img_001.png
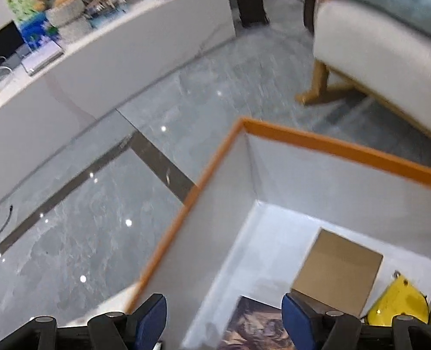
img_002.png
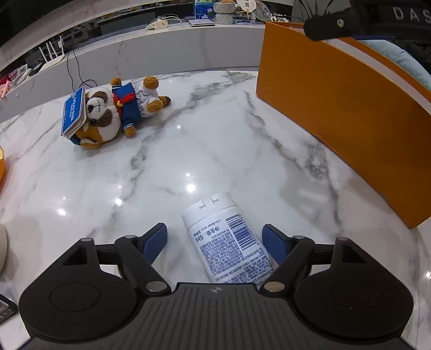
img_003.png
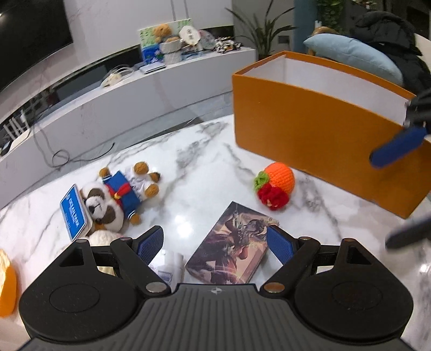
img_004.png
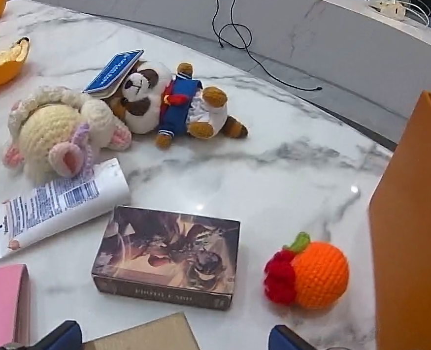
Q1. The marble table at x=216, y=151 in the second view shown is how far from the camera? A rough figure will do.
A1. 212mm

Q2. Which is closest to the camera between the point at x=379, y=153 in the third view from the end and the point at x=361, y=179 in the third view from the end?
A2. the point at x=379, y=153 in the third view from the end

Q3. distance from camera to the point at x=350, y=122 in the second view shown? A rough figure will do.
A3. 176mm

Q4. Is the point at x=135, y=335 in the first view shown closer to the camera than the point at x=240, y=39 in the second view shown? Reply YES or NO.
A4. YES

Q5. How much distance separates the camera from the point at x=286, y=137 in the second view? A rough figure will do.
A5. 227mm

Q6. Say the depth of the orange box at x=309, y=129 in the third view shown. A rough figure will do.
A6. 213mm

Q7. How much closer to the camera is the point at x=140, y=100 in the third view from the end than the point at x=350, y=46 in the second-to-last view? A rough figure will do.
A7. 285mm

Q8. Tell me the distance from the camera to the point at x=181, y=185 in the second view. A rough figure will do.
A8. 186mm

